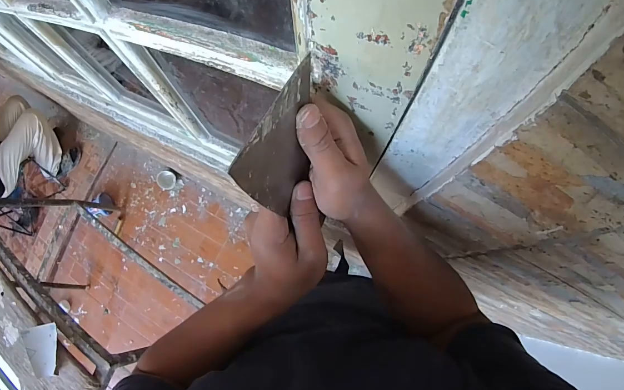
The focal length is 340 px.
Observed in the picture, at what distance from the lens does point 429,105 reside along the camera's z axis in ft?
0.652

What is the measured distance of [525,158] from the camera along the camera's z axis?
158 mm

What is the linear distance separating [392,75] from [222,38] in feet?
0.469

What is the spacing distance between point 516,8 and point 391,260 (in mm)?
247

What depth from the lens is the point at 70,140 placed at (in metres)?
1.644

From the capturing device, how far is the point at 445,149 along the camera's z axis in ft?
0.782

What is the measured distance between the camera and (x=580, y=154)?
0.418 ft

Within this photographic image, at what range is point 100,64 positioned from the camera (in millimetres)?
530

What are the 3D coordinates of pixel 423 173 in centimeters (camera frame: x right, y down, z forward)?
(10.2, -1.9, 29.9)

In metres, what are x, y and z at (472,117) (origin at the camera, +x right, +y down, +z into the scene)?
(0.098, -0.046, 0.186)

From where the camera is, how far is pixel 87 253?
57.66 inches

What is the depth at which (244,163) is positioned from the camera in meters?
0.175

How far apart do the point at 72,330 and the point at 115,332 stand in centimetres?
110.5

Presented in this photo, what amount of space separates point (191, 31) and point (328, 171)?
6.47 inches

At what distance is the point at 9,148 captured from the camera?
1130 mm

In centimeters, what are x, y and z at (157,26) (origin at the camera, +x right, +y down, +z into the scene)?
(-13.4, -15.2, 25.5)
